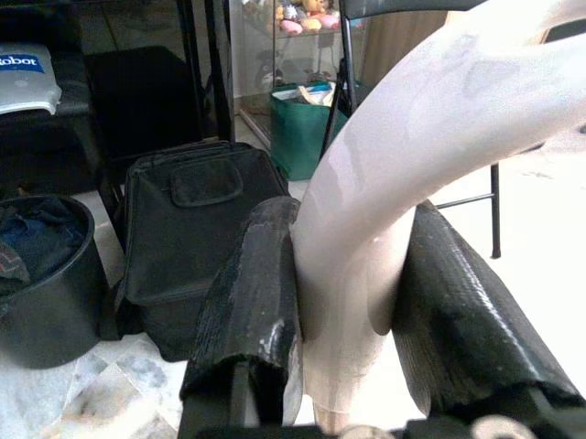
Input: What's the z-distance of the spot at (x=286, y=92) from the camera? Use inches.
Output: about 48.4 inches
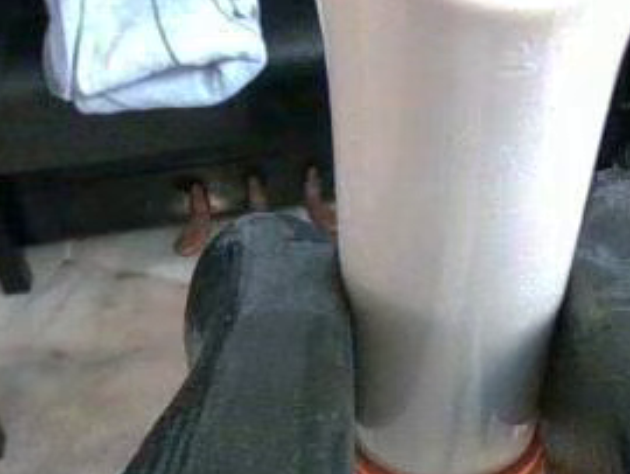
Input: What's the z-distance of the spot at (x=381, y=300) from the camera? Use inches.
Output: about 3.2 inches
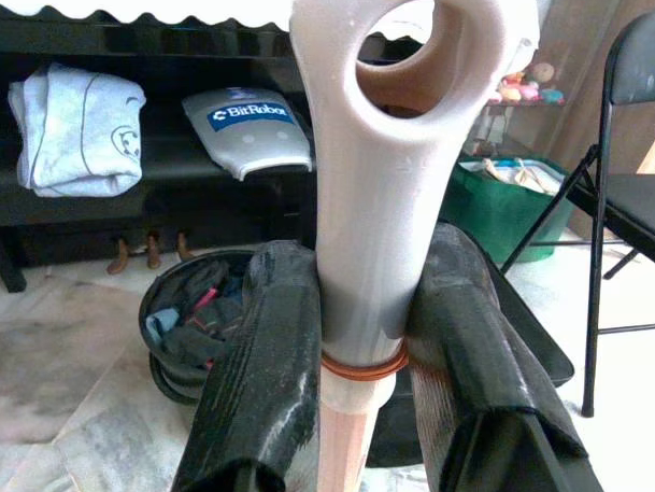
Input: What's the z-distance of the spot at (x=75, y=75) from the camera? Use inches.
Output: about 25.3 inches
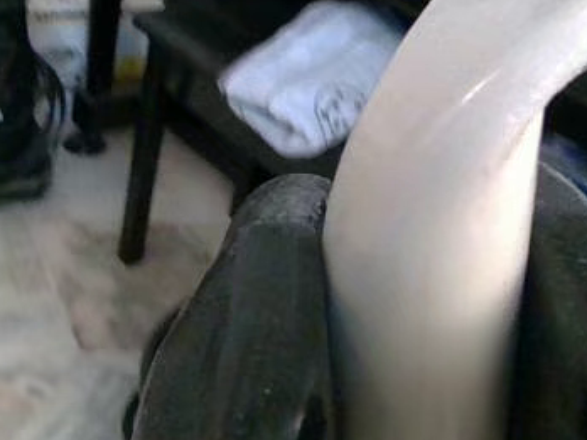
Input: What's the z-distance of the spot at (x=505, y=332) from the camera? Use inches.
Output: about 2.6 inches
